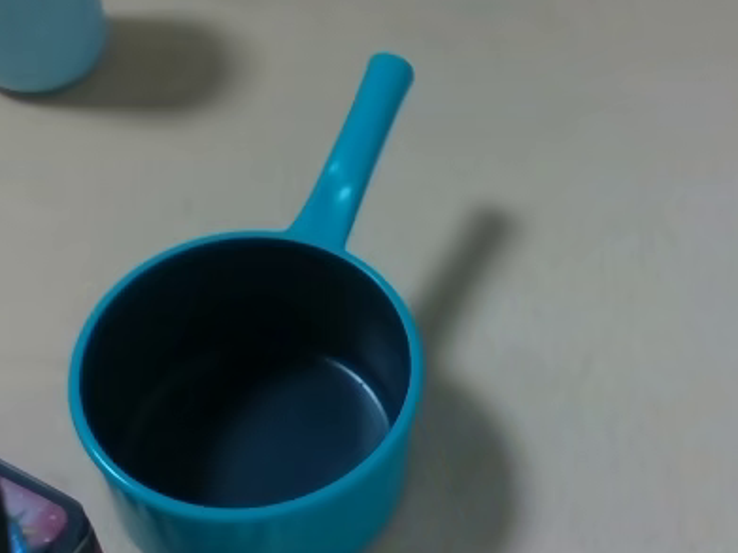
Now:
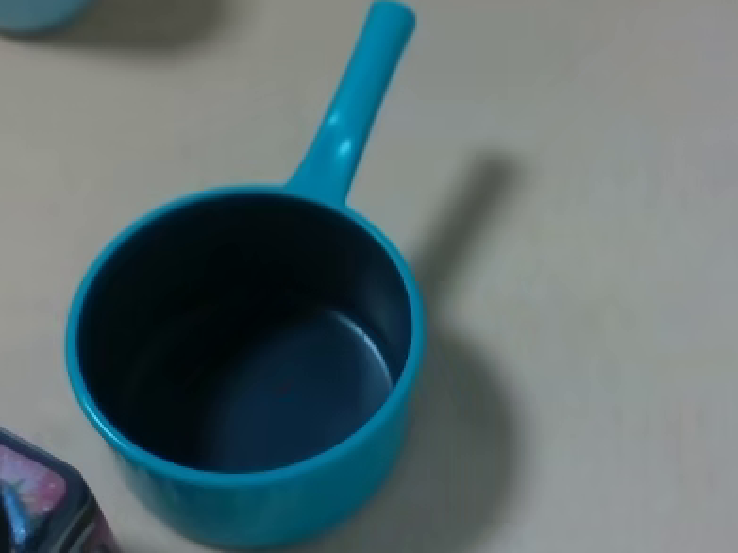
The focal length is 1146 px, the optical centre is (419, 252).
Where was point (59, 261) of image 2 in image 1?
[61, 311]
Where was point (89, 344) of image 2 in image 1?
[91, 385]
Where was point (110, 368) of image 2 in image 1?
[110, 412]
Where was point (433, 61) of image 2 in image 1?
[430, 119]
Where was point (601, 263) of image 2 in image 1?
[596, 312]
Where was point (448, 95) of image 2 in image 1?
[445, 152]
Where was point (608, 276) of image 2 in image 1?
[604, 325]
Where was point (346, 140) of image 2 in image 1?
[346, 187]
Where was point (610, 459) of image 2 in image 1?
[608, 504]
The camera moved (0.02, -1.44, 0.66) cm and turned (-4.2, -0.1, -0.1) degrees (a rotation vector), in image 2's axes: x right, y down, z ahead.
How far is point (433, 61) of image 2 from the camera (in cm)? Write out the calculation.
Same point in image 1: (430, 119)
Lens distortion: small
Without the rotation = (430, 119) rotated by (4.2, 0.1, 0.1) degrees = (432, 33)
Shift in y = 33 − 61 = -28 px
Pixels from centre = 33 − 252 = -219 px
Depth = (focal length × move down − pixels from centre × move ahead) ÷ shift = (1146 × (-1.44) − (-219) × 0.66) ÷ (-28) = (-1650.24 − (-144.54)) ÷ (-28) = -1505.7 ÷ (-28) = 53.8 cm
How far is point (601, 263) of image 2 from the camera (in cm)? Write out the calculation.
Same point in image 1: (596, 312)
Lens distortion: small
Without the rotation = (596, 312) rotated by (4.2, 0.1, 0.1) degrees = (598, 228)
Shift in y = 228 − 263 = -35 px
Pixels from centre = 228 − 252 = -24 px
Depth = (focal length × move down − pixels from centre × move ahead) ÷ shift = (1146 × (-1.44) − (-24) × 0.66) ÷ (-35) = (-1650.24 − (-15.84)) ÷ (-35) = -1634.4 ÷ (-35) = 46.7 cm
